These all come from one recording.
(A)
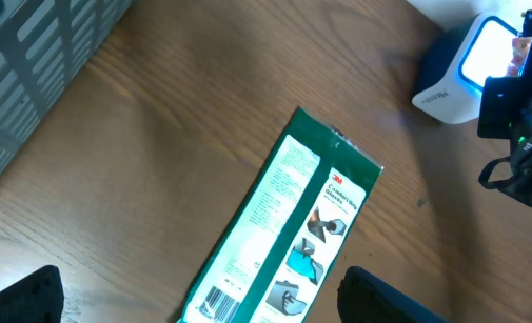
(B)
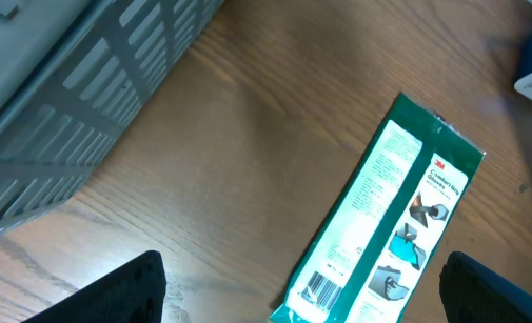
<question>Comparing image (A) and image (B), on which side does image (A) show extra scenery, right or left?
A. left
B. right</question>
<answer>B</answer>
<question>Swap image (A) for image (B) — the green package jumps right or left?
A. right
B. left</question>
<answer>A</answer>
